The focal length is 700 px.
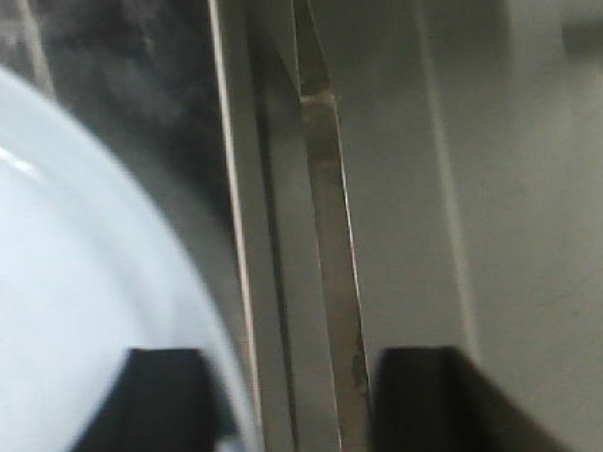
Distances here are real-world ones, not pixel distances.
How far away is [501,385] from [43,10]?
0.842 meters

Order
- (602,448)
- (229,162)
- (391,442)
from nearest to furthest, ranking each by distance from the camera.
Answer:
(391,442) < (229,162) < (602,448)

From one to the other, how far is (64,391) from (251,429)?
46mm

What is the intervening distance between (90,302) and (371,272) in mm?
788

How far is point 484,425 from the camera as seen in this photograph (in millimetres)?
94

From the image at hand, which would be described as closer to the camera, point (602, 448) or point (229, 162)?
point (229, 162)

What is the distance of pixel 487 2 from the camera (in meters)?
0.922

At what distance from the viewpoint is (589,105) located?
35.17 inches

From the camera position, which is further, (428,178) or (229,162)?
(428,178)

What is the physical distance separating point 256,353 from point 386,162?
0.797m

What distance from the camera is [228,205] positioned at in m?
0.135

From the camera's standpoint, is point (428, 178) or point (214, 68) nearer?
point (214, 68)

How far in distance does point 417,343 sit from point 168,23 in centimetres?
81.0

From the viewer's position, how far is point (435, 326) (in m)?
0.904

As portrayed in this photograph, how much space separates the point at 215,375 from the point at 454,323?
824 mm

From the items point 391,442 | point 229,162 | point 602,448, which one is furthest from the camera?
point 602,448

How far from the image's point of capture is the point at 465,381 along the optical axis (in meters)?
0.105

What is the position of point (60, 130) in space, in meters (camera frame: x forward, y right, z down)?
(0.147, -0.050, -0.020)

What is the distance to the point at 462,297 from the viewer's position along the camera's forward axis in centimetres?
90.3

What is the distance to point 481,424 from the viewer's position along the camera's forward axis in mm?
94

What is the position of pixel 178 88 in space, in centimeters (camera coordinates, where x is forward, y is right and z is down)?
(13.7, -2.4, -2.7)

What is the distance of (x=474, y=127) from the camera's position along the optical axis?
91.3 centimetres

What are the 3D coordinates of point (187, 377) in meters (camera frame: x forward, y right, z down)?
(0.106, -0.017, 0.023)
